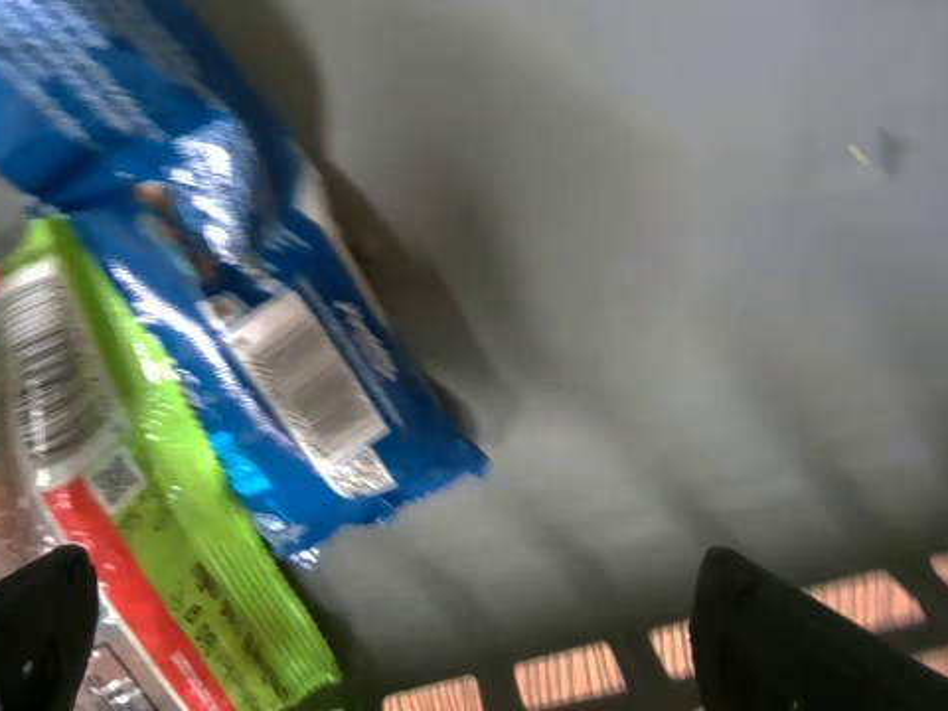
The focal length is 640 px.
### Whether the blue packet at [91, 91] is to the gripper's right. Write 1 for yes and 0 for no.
0

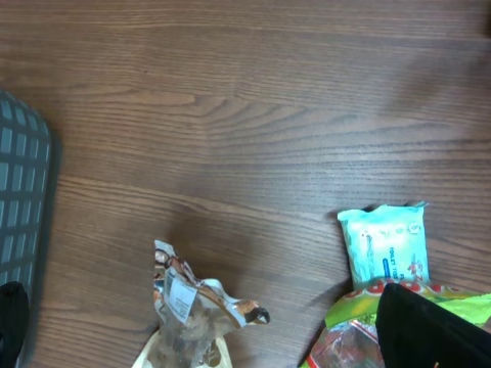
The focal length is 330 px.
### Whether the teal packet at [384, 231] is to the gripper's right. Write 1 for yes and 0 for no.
1

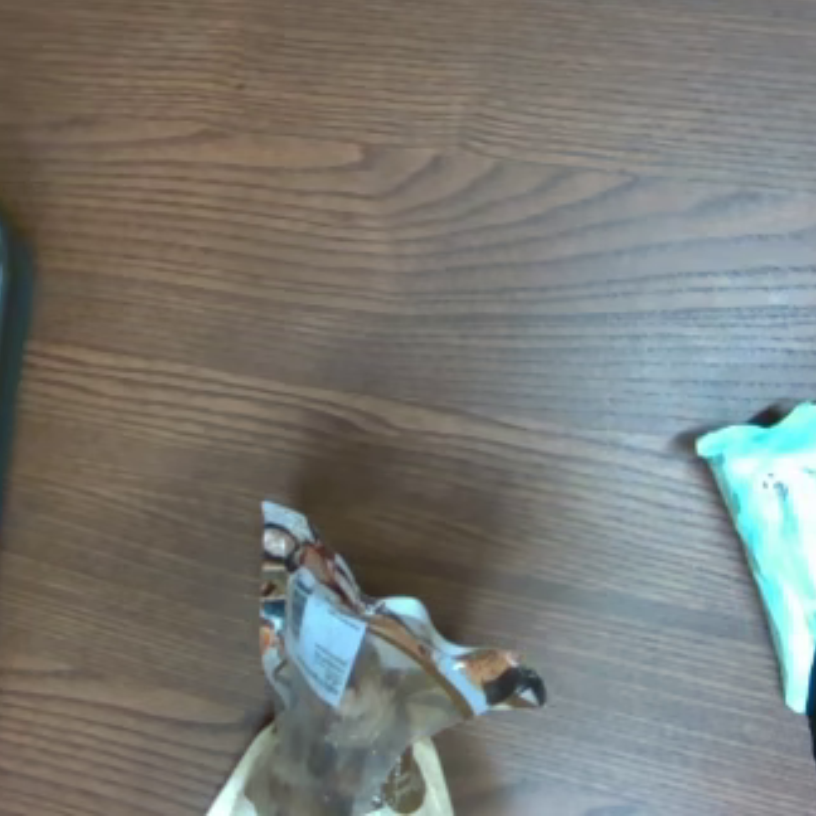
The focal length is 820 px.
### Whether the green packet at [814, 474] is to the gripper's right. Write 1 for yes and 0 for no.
1

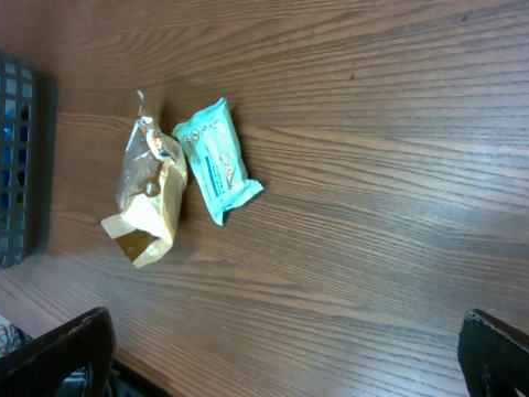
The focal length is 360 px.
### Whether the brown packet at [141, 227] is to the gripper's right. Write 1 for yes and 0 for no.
0

